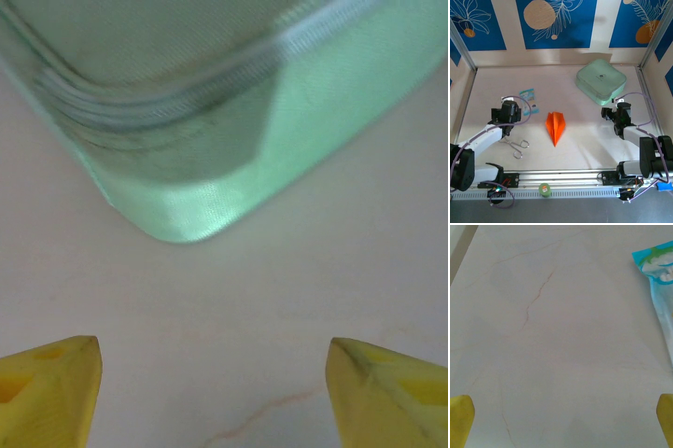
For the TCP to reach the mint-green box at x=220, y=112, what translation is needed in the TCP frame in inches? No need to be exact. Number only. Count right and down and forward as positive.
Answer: 0, -2, 2
